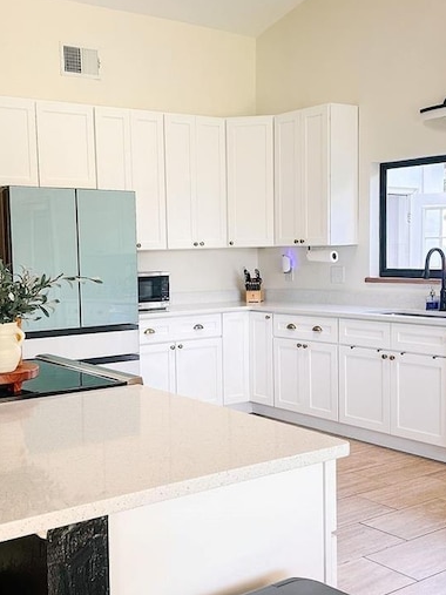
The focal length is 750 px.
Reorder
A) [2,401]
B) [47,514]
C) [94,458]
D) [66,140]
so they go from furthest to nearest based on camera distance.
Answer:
[66,140]
[2,401]
[94,458]
[47,514]

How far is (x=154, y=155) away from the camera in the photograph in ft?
18.3

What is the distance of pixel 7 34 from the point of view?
518 centimetres

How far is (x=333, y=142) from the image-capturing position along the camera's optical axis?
5.50 metres

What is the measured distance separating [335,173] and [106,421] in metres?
4.05

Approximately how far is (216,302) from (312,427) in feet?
4.68

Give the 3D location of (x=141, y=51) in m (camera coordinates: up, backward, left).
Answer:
(1.93, -5.85, 0.64)

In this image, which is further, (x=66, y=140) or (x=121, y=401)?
(x=66, y=140)

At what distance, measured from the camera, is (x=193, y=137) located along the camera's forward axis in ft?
19.0

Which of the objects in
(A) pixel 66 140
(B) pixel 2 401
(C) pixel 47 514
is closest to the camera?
(C) pixel 47 514

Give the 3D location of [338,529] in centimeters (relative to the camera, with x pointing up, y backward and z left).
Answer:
(-109, -351, -54)

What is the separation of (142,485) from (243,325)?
454cm

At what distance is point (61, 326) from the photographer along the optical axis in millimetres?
4795

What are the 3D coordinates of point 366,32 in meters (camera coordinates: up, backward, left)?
(1.95, -5.55, -1.05)

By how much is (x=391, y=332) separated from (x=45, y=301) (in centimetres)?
306

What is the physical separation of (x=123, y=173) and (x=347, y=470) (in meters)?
2.60

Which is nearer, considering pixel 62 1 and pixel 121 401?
pixel 121 401

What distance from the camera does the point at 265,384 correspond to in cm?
580

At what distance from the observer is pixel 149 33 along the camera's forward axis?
5894mm

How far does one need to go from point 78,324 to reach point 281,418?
1.84 metres

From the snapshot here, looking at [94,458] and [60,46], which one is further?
[60,46]

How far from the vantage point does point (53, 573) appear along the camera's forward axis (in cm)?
124

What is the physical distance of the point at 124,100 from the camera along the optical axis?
18.9 feet
